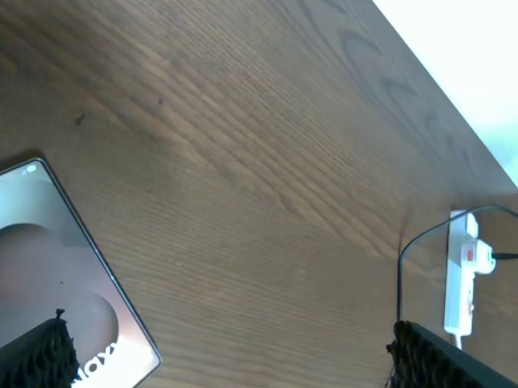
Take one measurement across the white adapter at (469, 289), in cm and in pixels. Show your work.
True size ~ 20.0 cm
Endpoints: (467, 335), (473, 215)
Apparent size = sqrt((473 - 467)**2 + (335 - 215)**2) = 120 px
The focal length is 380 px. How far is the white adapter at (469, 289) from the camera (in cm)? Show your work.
Depth = focal length * true size / apparent size = 380 * 20.0 / 120 = 63.3 cm
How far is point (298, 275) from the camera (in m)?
0.383
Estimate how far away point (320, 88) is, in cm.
43.2
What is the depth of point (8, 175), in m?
0.213
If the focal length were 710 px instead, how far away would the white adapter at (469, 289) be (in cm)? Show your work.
Depth = focal length * true size / apparent size = 710 * 20.0 / 120 = 118.3 cm
